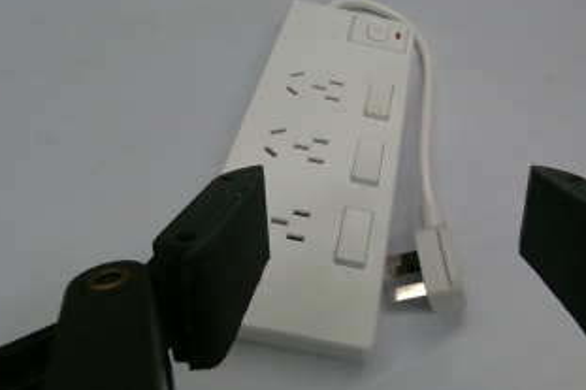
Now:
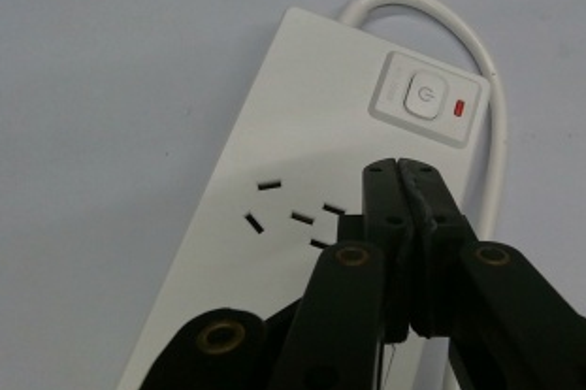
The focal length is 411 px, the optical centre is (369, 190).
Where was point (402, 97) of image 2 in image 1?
[365, 32]
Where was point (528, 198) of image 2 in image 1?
[453, 93]
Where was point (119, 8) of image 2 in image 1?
[189, 20]
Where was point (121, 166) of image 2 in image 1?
[201, 92]
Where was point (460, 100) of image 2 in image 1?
[398, 32]
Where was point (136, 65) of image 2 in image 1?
[203, 45]
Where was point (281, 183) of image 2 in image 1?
[304, 73]
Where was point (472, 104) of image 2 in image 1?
[405, 34]
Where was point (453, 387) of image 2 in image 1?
[423, 166]
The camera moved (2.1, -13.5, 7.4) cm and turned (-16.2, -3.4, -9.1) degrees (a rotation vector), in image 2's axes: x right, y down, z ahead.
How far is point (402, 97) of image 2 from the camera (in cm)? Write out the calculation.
Match in image 1: (365, 32)
Lens distortion: small
Without the rotation = (365, 32) rotated by (16.2, 3.4, 9.1) degrees = (431, -119)
Shift in y = -119 - 97 = -216 px
Pixels from centre = -119 - 190 = -309 px
Depth = (focal length * move down - pixels from centre * move ahead) / shift = (411 * (-13.5) - (-309) * 7.4) / (-216) = (-5548.5 - (-2286.6)) / (-216) = -3261.9 / (-216) = 15.1 cm
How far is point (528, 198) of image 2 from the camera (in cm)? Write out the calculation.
Match in image 1: (453, 93)
Lens distortion: small
Without the rotation = (453, 93) rotated by (16.2, 3.4, 9.1) degrees = (516, -25)
Shift in y = -25 - 198 = -223 px
Pixels from centre = -25 - 190 = -215 px
Depth = (focal length * move down - pixels from centre * move ahead) / shift = (411 * (-13.5) - (-215) * 7.4) / (-223) = (-5548.5 - (-1591)) / (-223) = -3957.5 / (-223) = 17.7 cm
